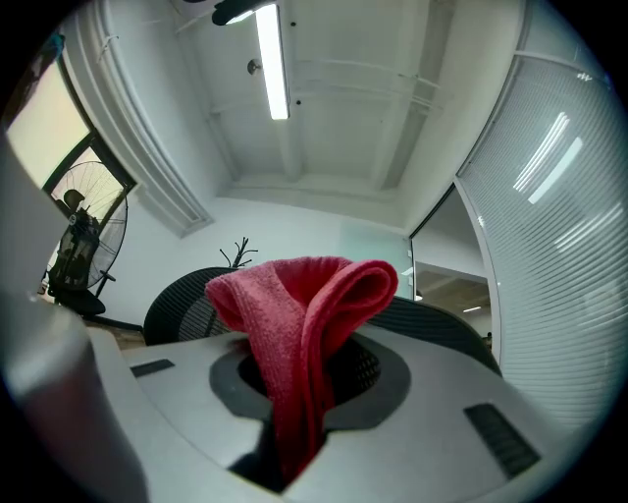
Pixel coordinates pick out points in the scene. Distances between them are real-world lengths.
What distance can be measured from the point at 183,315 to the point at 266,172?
3.02m

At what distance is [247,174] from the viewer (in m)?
2.68

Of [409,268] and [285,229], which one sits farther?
[285,229]

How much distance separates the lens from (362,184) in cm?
240.4

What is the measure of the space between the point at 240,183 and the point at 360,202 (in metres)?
2.21

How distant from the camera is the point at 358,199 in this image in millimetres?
2208

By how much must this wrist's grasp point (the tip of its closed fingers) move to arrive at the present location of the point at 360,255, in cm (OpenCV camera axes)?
(52.1, 3.6, 150.5)

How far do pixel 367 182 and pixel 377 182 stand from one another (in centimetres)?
21.6

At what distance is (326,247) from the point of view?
1.70m

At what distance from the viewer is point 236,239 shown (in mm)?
1816

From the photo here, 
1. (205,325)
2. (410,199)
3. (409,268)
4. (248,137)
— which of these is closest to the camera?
(205,325)

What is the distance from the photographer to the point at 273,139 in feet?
6.58

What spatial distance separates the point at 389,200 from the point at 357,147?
0.98 metres

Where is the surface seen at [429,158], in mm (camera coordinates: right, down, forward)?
(1319, -1027, 1297)

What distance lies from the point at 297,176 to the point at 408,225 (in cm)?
193.5

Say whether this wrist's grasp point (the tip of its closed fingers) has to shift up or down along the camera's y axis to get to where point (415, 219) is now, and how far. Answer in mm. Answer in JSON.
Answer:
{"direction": "up", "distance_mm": 390}

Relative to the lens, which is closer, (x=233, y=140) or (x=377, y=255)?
(x=377, y=255)

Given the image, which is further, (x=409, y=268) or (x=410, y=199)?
(x=410, y=199)

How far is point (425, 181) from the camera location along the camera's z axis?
139.4cm

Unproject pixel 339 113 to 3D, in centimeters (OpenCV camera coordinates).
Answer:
(33.1, -182.1, 158.6)

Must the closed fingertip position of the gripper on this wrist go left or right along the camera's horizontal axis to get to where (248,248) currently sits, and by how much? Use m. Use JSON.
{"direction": "left", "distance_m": 0.806}

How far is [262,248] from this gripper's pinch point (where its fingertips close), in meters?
1.74

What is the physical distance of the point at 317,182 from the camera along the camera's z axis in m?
2.44

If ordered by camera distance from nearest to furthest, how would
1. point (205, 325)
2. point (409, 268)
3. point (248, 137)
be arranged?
1. point (205, 325)
2. point (409, 268)
3. point (248, 137)

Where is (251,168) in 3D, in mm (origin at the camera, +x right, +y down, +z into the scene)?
(-1228, -1552, 2569)

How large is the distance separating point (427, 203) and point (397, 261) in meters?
0.72

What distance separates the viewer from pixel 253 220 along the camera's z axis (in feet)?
6.41
